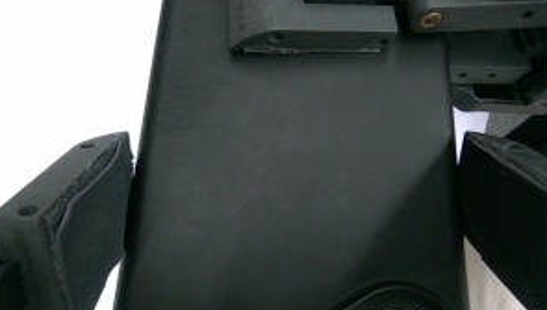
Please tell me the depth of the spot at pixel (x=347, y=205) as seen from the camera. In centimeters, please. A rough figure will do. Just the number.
9
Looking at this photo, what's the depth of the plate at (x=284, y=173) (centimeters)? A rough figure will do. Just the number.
9
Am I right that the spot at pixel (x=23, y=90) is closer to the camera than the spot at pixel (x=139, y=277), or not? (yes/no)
no
